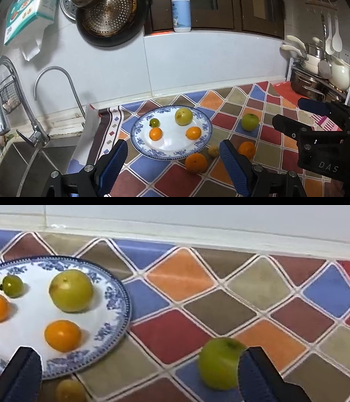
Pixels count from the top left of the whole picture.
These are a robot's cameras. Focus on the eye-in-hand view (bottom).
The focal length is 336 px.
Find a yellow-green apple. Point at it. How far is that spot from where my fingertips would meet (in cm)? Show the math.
Where the fingertips would meet: at (142, 351), depth: about 12.9 cm
Yellow-green apple: at (71, 291), depth: about 35.5 cm
Forward = object depth - fingertip depth = 35.5 - 12.9 = 22.6 cm
Right of the fingertips: about -7.5 cm
Down from the fingertips: about -0.1 cm
Straight-line distance = sqrt(forward^2 + right^2 + down^2) = sqrt(22.6^2 + (-7.5)^2 + (-0.1)^2) = 23.8 cm
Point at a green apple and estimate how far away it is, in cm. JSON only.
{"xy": [219, 363], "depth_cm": 27.4}
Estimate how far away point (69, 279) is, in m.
0.36
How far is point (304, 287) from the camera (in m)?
0.42
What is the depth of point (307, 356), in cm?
32.5
